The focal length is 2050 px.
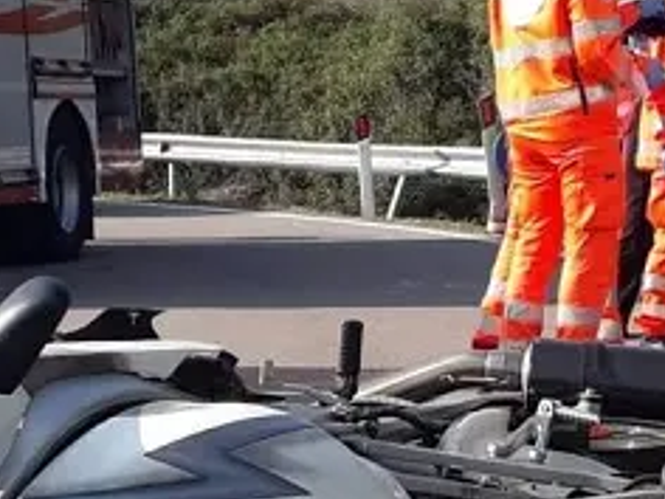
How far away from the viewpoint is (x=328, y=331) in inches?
387

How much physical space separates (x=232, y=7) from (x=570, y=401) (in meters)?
20.8

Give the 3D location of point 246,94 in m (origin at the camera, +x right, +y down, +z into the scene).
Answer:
(-0.99, -1.79, 23.64)

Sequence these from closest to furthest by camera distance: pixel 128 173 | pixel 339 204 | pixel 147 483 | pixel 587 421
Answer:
1. pixel 147 483
2. pixel 587 421
3. pixel 128 173
4. pixel 339 204

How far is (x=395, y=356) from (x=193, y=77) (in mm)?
15368

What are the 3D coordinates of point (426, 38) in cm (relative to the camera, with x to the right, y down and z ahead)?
(100, -225, 2192)

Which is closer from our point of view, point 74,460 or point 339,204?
point 74,460

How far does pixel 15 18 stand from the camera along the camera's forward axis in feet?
43.5

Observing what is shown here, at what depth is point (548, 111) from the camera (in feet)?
23.9

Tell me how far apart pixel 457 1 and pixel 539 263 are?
15.2 meters

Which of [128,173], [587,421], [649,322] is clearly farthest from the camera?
[128,173]

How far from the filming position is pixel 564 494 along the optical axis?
3789mm

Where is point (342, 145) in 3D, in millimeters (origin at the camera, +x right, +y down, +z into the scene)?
(95, -1015, 20013)

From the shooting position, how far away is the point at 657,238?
869cm

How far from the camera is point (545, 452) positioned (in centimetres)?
397

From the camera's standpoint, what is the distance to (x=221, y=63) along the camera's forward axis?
2419cm

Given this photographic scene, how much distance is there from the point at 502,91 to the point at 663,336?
1661 mm

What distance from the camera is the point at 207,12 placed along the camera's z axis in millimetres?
24720

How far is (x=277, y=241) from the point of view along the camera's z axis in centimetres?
1542

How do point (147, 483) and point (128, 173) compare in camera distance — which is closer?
point (147, 483)

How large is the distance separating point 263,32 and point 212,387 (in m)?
20.5

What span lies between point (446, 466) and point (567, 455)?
0.36m

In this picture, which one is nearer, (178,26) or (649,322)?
(649,322)
